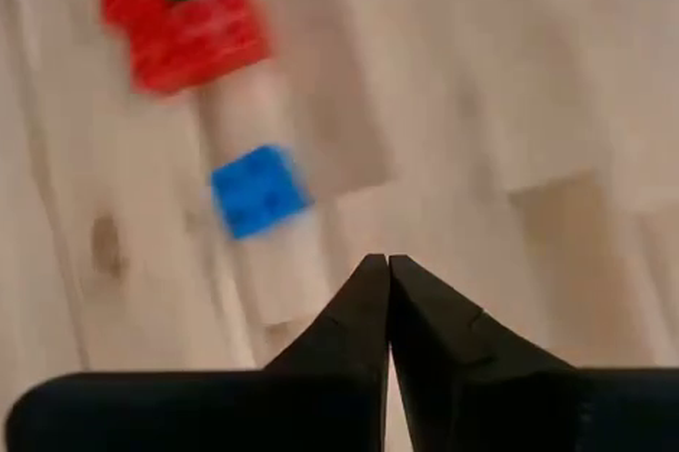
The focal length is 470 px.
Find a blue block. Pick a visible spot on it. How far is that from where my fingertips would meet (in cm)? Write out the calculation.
Where the fingertips would meet: pixel (393, 272), depth: about 10.9 cm
Blue block: pixel (260, 191), depth: about 20.6 cm
Forward = object depth - fingertip depth = 20.6 - 10.9 = 9.7 cm
Right of the fingertips: about -4.9 cm
Down from the fingertips: about -1.9 cm
Total distance = sqrt(forward^2 + right^2 + down^2) = sqrt(9.7^2 + (-4.9)^2 + (-1.9)^2) = 11.0 cm
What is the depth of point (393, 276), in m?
0.091
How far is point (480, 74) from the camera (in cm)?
20.8
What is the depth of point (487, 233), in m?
0.204
